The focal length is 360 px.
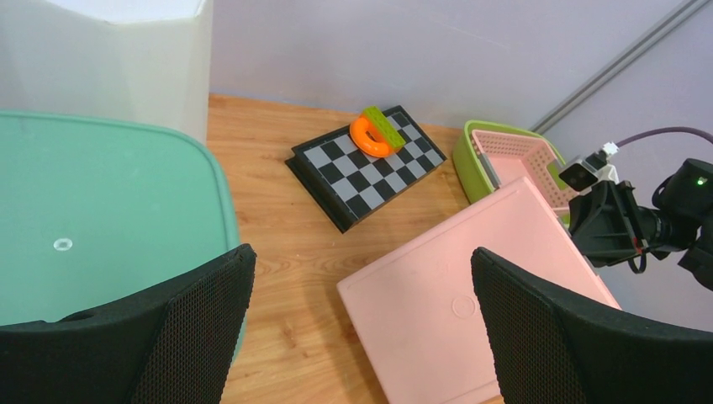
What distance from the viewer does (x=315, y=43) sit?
1.960ft

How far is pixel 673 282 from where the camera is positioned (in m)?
0.80

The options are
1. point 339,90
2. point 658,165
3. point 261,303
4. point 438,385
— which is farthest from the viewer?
point 658,165

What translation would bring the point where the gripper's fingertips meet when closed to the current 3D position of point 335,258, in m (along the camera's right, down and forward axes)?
(-0.041, 0.064, 0.414)

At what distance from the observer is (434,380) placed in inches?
16.17

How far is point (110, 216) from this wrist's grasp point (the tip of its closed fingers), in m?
0.15

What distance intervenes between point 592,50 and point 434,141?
41.1 centimetres

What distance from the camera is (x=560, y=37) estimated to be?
753mm

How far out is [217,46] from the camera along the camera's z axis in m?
0.55

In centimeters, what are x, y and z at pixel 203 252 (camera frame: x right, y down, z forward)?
(-9.4, 2.7, 21.3)

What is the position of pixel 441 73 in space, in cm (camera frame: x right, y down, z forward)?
(16.2, -27.1, 74.4)

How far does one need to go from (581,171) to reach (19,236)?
58.5cm

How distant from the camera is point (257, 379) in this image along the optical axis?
1.398ft

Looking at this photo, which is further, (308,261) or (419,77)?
(419,77)

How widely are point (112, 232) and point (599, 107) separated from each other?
106.8cm

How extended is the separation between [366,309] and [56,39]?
0.38 metres

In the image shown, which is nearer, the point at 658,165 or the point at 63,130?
the point at 63,130

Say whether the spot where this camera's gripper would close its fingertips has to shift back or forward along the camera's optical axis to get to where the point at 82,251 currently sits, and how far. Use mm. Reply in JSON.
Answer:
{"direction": "forward", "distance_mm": 36}

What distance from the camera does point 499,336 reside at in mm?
117

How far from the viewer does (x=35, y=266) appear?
0.568 feet

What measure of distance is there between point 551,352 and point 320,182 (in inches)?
20.17

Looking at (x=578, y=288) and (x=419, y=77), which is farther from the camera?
(x=419, y=77)

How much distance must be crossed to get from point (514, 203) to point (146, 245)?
1.142 ft

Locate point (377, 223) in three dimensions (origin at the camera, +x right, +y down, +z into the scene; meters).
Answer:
(0.026, 0.031, 0.641)

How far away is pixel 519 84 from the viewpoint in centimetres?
85.3

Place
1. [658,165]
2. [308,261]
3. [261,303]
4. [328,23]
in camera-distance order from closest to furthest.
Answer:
[261,303] < [308,261] < [328,23] < [658,165]

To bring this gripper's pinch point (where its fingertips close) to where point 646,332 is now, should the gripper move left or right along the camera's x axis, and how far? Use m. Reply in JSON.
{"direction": "right", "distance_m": 0.051}
